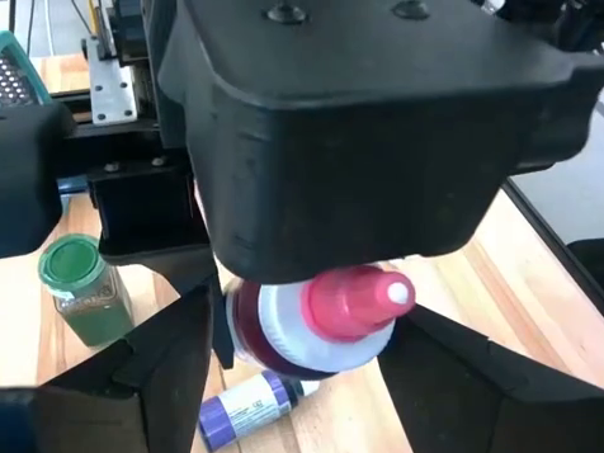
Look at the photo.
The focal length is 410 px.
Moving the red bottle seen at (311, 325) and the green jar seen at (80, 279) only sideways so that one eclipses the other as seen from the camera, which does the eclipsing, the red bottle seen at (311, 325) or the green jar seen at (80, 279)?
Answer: The red bottle.
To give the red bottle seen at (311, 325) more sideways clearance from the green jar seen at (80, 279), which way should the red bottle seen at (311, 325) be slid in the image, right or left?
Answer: Right.
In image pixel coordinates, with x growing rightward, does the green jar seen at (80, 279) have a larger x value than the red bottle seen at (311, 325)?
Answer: No.
